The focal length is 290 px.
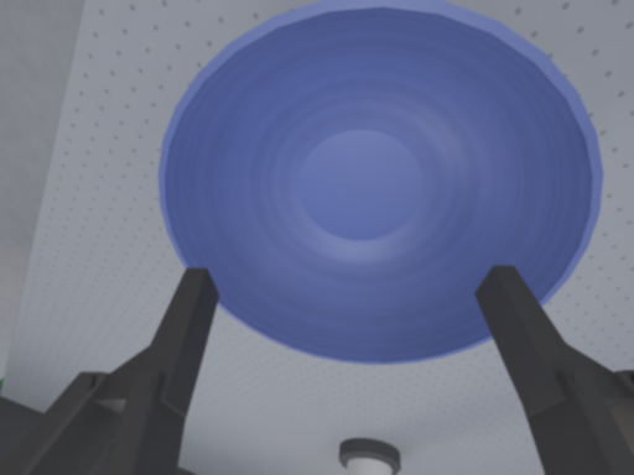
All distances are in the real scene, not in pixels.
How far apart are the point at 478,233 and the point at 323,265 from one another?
0.10 metres

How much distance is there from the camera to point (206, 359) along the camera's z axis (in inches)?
13.95

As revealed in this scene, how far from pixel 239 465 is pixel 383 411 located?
0.41 meters

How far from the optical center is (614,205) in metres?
0.17

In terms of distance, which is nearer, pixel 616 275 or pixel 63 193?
pixel 616 275

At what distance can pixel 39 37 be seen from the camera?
3.354 feet

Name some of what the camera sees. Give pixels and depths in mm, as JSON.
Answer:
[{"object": "bowl", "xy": [378, 176], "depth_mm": 180}]

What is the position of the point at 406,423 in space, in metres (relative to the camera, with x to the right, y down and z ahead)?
(0.114, 0.237, 0.375)

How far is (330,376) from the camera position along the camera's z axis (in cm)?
33.5

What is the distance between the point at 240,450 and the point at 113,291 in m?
0.41

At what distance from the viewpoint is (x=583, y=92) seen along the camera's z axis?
0.468 ft

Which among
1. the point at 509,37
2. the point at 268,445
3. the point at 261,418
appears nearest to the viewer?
the point at 509,37

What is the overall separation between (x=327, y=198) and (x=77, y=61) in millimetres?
166

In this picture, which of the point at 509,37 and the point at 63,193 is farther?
the point at 63,193

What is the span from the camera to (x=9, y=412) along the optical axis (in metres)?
0.55

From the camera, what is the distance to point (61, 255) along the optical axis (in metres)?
0.28

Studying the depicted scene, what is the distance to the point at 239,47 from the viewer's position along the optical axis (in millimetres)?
96

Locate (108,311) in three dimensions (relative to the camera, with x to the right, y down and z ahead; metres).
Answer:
(-0.229, 0.081, 0.323)
